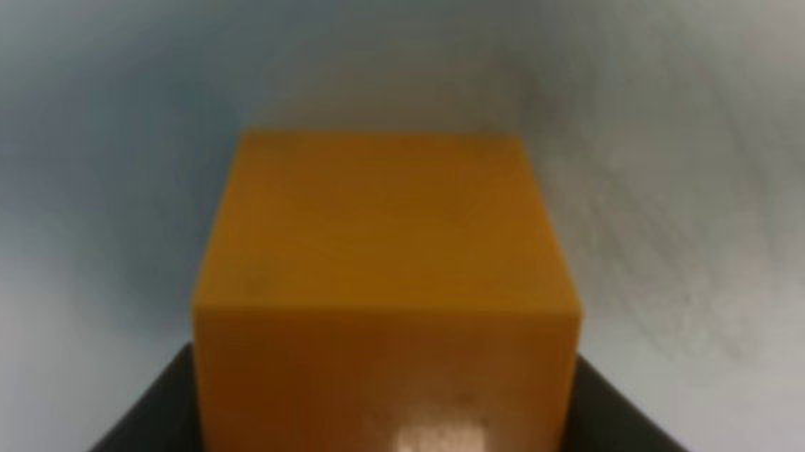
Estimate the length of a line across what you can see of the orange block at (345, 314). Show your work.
True span ≈ 4.2 cm
Edges: (194, 314), (581, 314)
Span in the image = 581 - 194 = 387 px
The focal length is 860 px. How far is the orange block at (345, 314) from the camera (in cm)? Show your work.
Distance = focal length * true span / span in the image = 860 * 4.2 / 387 = 9.3 cm
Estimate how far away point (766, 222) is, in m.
0.14
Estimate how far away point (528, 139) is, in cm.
13.3
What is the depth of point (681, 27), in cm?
12.4
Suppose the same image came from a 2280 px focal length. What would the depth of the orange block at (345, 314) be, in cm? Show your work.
Distance = focal length * true span / span in the image = 2280 * 4.2 / 387 = 24.7 cm
